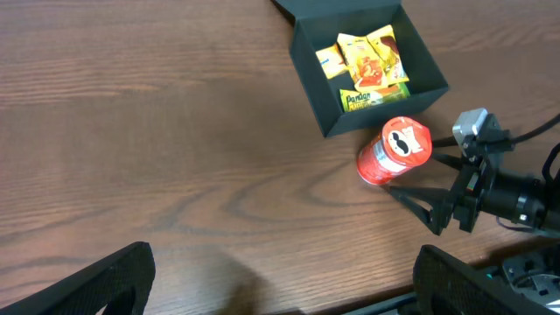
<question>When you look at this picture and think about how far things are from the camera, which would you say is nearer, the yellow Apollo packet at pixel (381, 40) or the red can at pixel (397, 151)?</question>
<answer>The red can sits closer.</answer>
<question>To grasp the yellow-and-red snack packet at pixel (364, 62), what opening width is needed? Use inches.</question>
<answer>Something like 2.2 in.</answer>
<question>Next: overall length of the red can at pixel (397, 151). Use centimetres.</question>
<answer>11.3 cm.</answer>
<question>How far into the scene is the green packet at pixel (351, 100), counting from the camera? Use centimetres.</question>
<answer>47.6 cm.</answer>
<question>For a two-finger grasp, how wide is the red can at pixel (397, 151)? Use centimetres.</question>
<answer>Roughly 6.0 cm.</answer>
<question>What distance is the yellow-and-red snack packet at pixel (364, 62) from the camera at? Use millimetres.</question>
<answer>Depth: 492 mm.</answer>
